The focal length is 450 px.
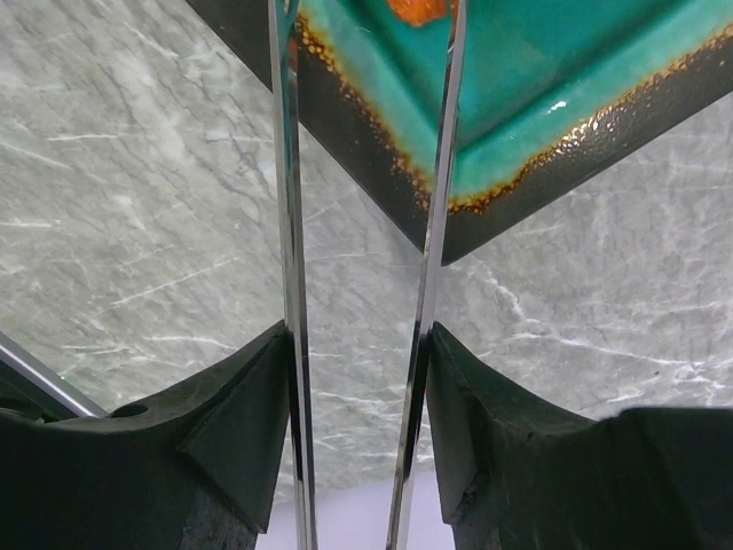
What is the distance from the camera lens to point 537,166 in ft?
0.702

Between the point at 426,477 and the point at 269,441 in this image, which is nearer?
the point at 269,441

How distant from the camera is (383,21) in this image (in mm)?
175

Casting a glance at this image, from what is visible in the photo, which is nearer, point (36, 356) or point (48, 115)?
point (48, 115)

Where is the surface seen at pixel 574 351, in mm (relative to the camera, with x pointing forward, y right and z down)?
(343, 152, 60)

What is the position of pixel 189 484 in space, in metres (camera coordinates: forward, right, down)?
(0.066, -0.027, 0.031)

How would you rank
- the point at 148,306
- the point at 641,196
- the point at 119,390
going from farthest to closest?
the point at 119,390 > the point at 148,306 > the point at 641,196

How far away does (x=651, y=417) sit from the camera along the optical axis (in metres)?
0.033

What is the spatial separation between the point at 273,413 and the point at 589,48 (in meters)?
0.188

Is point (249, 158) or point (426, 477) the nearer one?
point (249, 158)

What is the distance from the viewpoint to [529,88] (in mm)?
196

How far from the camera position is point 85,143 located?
208 millimetres

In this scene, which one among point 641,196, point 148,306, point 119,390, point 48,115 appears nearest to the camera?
point 48,115

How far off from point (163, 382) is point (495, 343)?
245 millimetres

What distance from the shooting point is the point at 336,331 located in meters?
0.306

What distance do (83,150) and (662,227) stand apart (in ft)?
1.042

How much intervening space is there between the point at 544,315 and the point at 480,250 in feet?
0.269

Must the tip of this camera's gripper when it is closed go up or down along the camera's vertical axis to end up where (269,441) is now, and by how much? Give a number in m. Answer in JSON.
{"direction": "down", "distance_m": 0.023}

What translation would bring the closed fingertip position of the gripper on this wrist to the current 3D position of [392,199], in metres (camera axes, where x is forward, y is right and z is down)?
(0.065, 0.013, -0.053)

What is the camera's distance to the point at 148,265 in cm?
25.7

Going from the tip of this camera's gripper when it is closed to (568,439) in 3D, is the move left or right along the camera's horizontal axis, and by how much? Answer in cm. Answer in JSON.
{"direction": "right", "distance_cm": 2.3}

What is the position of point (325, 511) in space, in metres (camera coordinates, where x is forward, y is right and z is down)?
(0.503, -0.055, 0.268)

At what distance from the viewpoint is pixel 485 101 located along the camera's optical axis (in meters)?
0.199

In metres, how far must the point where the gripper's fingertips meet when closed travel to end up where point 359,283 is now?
0.131

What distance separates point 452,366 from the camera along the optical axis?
101 millimetres

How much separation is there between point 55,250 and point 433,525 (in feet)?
1.400

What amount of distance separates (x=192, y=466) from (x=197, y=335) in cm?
24.9
